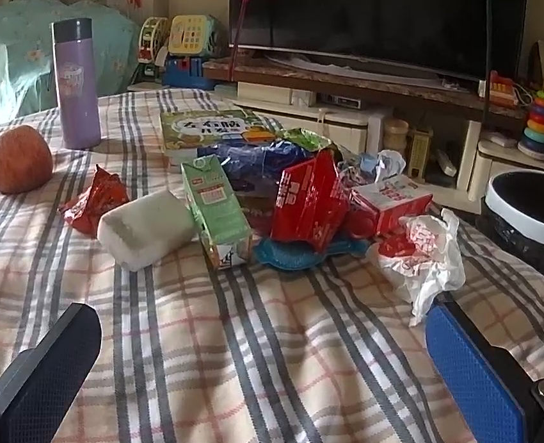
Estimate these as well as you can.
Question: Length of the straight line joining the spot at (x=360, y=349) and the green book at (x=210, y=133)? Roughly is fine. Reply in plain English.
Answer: Close to 40 cm.

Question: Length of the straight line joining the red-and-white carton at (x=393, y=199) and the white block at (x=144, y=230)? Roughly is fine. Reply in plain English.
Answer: Close to 24 cm.

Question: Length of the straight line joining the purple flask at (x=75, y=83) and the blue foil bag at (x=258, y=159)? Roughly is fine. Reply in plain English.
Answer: Close to 35 cm.

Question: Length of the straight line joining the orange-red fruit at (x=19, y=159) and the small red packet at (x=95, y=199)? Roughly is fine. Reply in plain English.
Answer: Close to 16 cm.

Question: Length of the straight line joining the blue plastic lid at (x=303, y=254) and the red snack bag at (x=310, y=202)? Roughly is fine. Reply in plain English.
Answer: Close to 4 cm.

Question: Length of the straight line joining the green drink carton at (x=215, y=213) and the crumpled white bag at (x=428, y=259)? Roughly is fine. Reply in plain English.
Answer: Close to 17 cm.

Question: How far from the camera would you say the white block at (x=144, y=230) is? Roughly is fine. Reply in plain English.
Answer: Approximately 32 cm.

